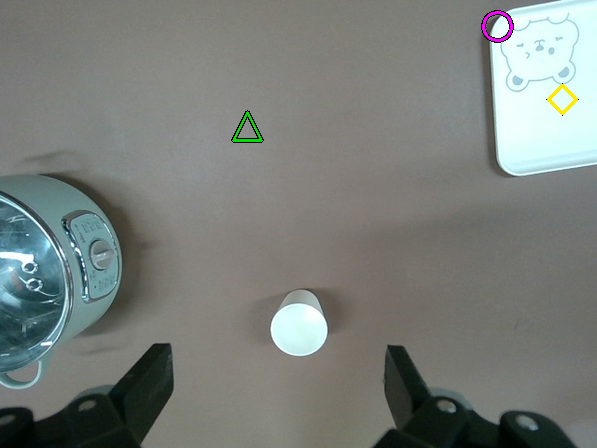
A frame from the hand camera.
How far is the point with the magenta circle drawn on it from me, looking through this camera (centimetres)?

48.3

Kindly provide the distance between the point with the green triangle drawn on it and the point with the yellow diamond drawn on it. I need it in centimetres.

44.3

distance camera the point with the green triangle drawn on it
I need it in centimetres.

52.4

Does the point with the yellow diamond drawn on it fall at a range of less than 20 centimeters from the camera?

No

